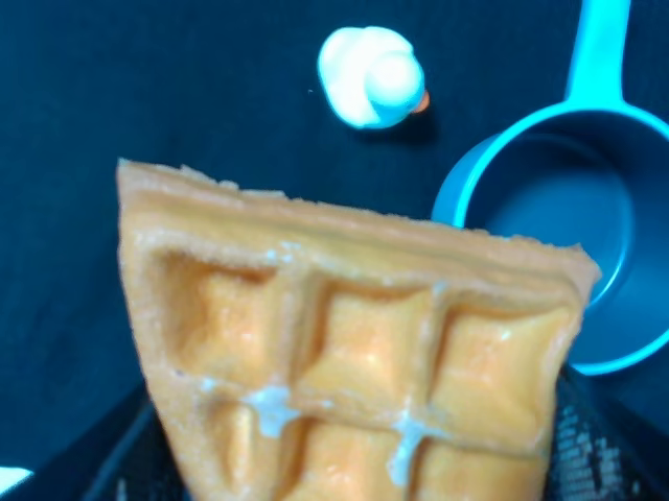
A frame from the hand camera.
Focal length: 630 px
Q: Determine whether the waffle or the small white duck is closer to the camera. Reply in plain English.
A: That's the waffle.
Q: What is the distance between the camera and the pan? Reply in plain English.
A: That's 0.322 metres.
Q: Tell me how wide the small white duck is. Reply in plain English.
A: Around 0.044 metres across.
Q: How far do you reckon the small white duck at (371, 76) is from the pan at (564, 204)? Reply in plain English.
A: I get 0.120 metres.
